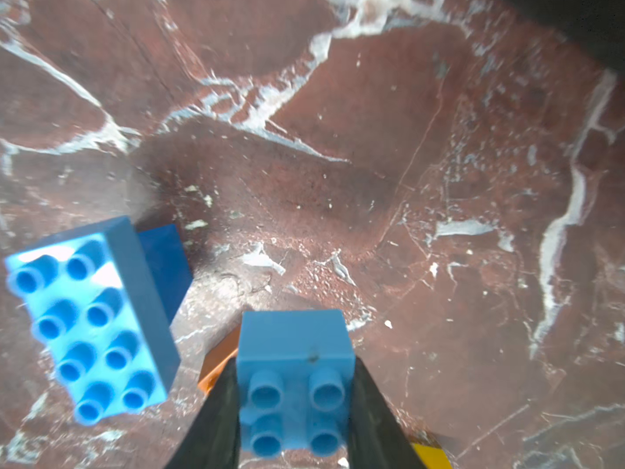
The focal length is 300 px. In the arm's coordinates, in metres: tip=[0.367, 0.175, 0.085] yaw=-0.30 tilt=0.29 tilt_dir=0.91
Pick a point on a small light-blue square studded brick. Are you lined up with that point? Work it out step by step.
Small light-blue square studded brick: at (296, 399)
Going straight down, the gripper lands at: (294, 372)
Offset right in the picture ≈ -0.001 m
Offset up in the picture ≈ 0.004 m
Picture right, in the arm's axes = (cos(yaw), sin(yaw)) = (cos(-0.30), sin(-0.30)) = (0.955, -0.296)
Picture up, in the arm's axes = (-sin(yaw), cos(yaw)) = (0.296, 0.955)
Move = offset right * picture right + offset up * picture up = -0.001 * (0.955, -0.296) + 0.004 * (0.296, 0.955) = (0.000, 0.004) m
Target = tip + move = (0.367, 0.175) + (0.000, 0.004) = (0.367, 0.179) m
Distance to move = sqrt(0.000^2 + 0.004^2) = 0.004 m
Lined up (within 0.02 m)? 0.004 < 0.02, so yes
